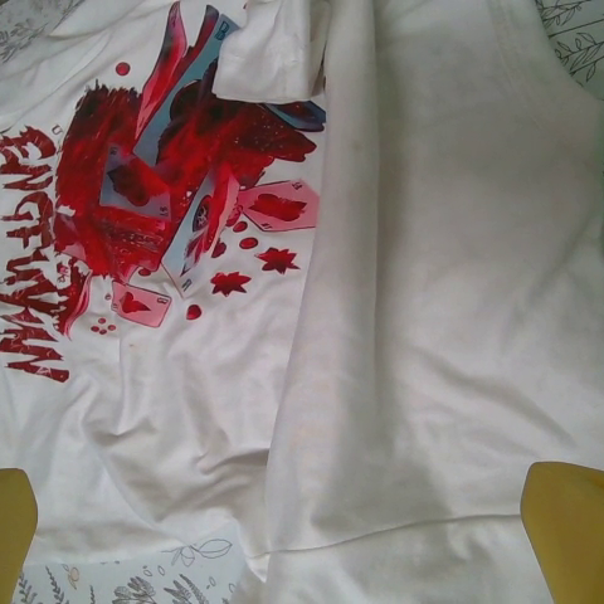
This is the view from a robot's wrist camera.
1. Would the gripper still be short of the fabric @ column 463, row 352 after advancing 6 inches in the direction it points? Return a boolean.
false
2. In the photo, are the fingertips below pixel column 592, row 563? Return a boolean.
false
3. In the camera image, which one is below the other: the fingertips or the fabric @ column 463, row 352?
the fingertips
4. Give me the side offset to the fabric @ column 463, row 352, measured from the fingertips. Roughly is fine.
3 inches right
